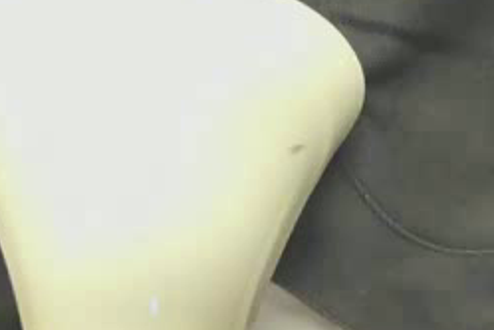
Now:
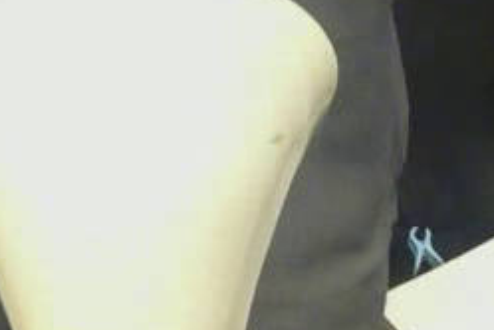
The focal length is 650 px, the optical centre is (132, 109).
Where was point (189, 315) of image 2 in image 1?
moved
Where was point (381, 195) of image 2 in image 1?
out of view
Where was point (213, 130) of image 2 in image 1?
moved
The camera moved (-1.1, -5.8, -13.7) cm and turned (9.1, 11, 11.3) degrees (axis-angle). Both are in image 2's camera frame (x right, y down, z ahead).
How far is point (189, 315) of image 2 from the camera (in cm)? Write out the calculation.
Match in image 1: it moved, so can't triangulate
Estimated depth ≈ 12.4 cm
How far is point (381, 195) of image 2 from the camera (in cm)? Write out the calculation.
Match in image 1: out of view, so can't triangulate
Estimated depth ≈ 35.7 cm
